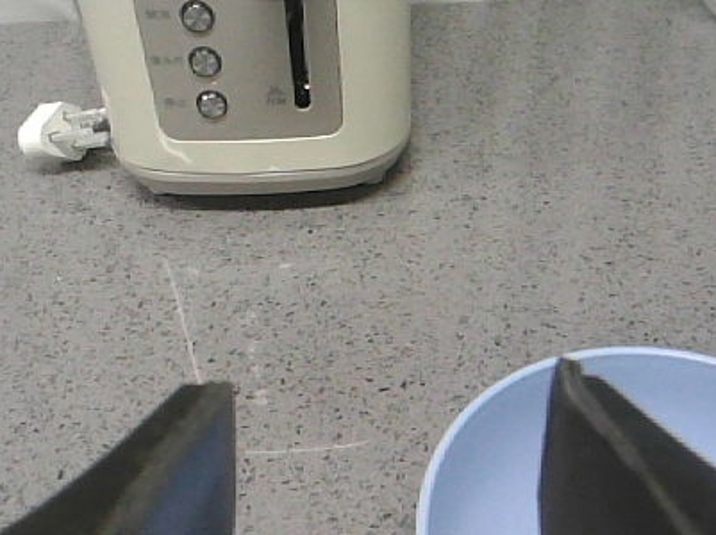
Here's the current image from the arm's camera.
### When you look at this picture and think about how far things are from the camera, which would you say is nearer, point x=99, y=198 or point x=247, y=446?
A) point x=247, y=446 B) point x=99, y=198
A

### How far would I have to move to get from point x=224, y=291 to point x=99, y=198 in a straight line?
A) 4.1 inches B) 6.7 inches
A

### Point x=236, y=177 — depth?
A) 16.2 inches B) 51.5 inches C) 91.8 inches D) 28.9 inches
A

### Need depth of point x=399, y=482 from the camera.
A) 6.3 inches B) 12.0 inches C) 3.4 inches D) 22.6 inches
B

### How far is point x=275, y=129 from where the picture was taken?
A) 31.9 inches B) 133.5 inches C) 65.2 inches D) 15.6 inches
D

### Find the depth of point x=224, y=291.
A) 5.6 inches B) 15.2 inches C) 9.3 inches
B

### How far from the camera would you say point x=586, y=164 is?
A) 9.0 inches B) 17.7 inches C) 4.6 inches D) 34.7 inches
B

